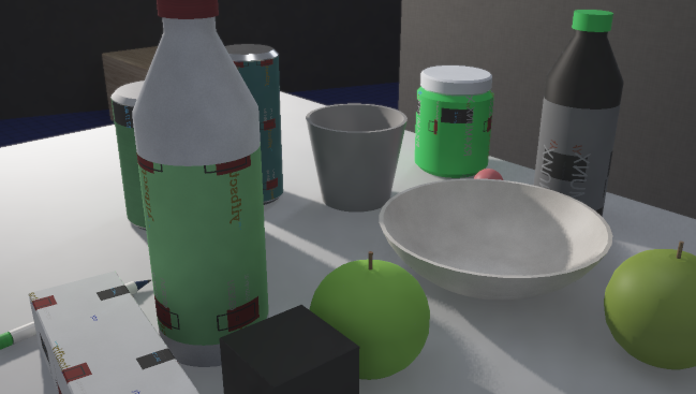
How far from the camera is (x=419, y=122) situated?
67.4 centimetres

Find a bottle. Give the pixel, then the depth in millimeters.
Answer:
(580, 114), 532 millimeters

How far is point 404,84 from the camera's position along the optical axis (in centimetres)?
116.4

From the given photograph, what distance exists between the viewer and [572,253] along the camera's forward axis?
1.623ft

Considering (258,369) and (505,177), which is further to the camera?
(505,177)

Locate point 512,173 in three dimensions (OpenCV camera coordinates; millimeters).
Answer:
(167, -24, 689)

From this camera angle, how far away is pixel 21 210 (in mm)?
602

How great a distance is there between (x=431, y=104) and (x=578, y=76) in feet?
0.529

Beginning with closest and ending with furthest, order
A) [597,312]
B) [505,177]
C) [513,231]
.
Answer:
[597,312]
[513,231]
[505,177]

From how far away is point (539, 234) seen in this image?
52.9 centimetres

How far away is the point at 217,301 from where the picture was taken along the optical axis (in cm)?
38.5

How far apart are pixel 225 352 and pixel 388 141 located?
279 mm

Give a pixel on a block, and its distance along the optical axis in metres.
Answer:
[291,381], 0.313 metres

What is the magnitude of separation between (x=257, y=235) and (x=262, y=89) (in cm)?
21.2

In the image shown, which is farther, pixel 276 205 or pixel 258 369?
pixel 276 205

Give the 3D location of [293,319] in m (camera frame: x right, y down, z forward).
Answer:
(-0.028, 0.063, 0.357)

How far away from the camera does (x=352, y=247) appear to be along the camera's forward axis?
0.539 meters

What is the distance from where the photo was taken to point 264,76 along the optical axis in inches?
22.37

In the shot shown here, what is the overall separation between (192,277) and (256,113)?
0.314 feet

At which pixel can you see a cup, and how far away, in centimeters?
(356, 156), 57.0 centimeters

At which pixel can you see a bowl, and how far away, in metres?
(494,236), 0.542 metres
